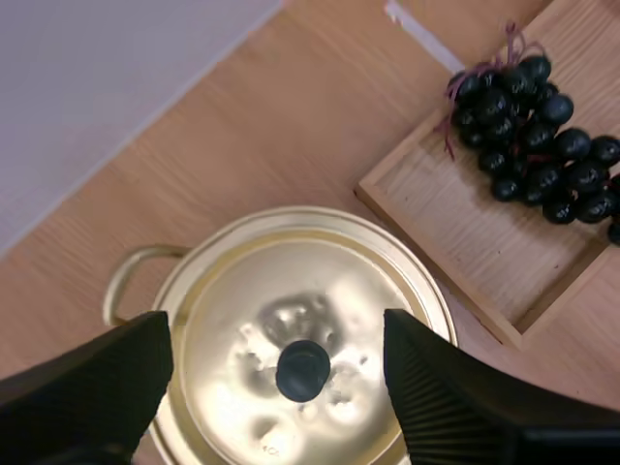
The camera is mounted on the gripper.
Which is nearer to us in this shot, the lid at (339, 290) or the point at (66, 239)?
the lid at (339, 290)
What's the straight distance from the point at (300, 190) over to the lid at (339, 290)?
approximately 104 millimeters
What's the camera-distance offset of the point at (300, 190) beyond the black knob at (301, 370)?
approximately 111 millimeters
Camera-to-point at (142, 149) range?
approximately 287 millimeters
Please estimate how far the black knob at (301, 370) lies from the point at (349, 126).
approximately 190 millimeters
What depth would a depth sensor at the camera report for the point at (104, 260)?
approximately 278 millimeters
